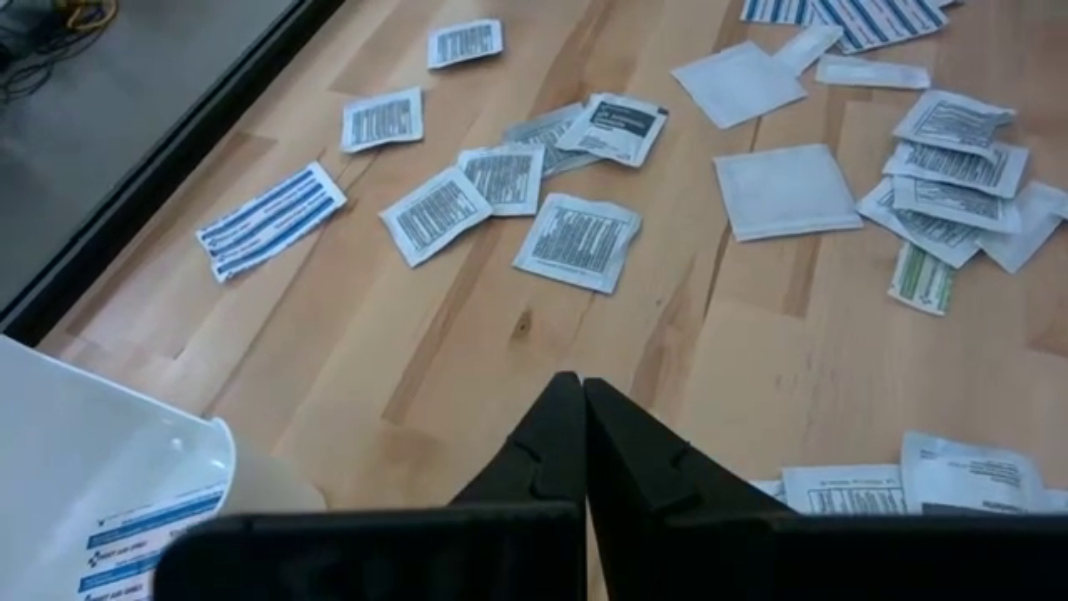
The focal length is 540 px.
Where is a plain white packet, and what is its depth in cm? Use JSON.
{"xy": [788, 199], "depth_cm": 28.6}
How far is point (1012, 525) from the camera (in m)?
0.036
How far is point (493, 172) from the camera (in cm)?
32.4
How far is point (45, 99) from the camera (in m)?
2.047
